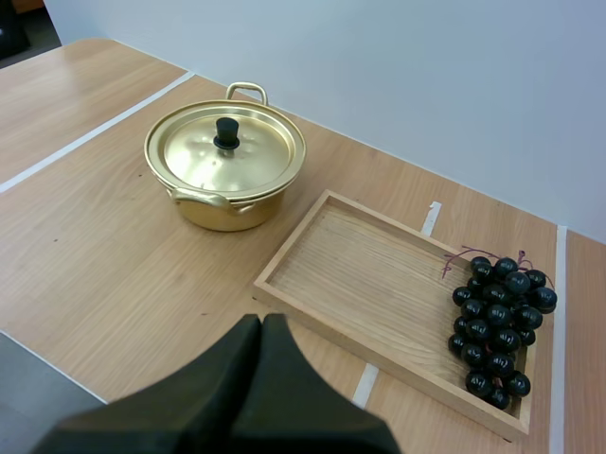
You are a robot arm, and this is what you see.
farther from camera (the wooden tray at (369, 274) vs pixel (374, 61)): Pixel (374, 61)
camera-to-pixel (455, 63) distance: 42.3 cm
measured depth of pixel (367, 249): 41.3 cm
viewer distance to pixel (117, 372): 30.4 cm
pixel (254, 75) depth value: 56.6 cm
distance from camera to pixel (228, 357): 8.2 cm
